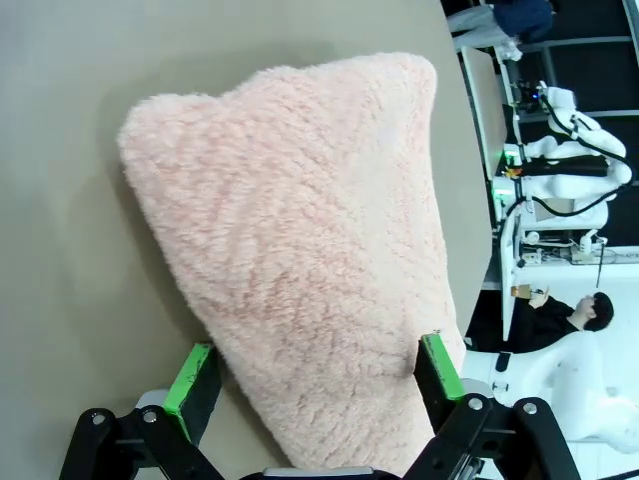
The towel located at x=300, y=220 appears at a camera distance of 113 millimeters.
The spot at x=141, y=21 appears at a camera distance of 118 millimeters.
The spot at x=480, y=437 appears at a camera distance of 86 millimeters.
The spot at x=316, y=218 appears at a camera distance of 117 millimeters.
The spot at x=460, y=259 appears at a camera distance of 490 millimeters.
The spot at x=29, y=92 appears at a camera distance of 84 millimeters.
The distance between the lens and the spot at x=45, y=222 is 93 millimeters.
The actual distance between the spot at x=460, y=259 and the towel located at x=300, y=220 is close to 432 millimeters.
